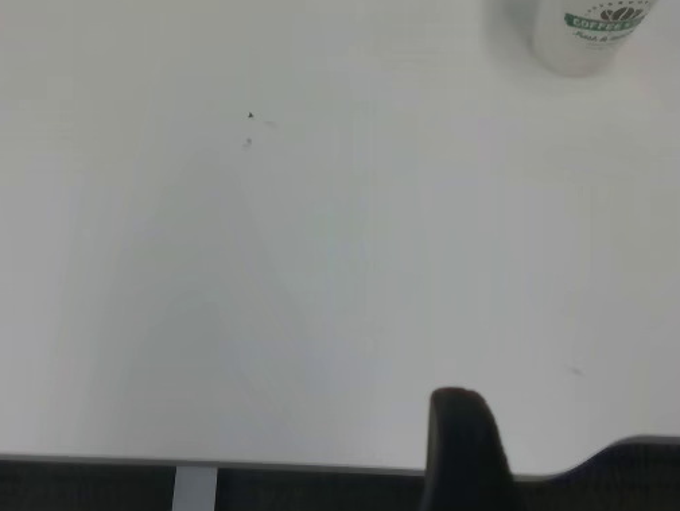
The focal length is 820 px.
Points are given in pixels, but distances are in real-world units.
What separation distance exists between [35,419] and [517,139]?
35.7 cm

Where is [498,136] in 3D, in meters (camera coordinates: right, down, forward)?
(0.109, -0.082, 0.572)

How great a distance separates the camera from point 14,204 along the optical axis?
0.526 meters

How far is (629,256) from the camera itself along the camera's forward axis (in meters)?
0.536

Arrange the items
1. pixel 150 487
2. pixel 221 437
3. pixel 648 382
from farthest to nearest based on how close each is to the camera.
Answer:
pixel 150 487 > pixel 648 382 > pixel 221 437

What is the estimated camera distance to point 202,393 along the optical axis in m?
0.478

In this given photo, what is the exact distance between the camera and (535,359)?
501mm

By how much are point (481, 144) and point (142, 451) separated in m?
0.298

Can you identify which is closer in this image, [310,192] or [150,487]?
[310,192]

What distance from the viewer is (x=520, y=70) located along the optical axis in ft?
1.963

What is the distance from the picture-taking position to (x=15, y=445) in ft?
1.503

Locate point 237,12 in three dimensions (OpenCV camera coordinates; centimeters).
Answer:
(-7.5, -17.8, 60.8)

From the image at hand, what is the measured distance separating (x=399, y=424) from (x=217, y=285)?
13.9 centimetres

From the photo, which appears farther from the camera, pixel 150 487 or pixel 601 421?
pixel 150 487

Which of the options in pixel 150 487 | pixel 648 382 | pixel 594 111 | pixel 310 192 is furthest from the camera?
pixel 150 487

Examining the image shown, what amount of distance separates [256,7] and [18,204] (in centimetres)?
22.5

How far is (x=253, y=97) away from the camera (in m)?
0.575

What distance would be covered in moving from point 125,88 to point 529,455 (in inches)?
14.08

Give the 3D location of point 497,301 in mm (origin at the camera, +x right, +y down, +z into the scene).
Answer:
(98, 29, 516)

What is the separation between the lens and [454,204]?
0.546 m

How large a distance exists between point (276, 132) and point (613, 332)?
0.829 feet

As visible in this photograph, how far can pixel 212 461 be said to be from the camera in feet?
1.523

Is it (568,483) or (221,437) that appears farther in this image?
(568,483)
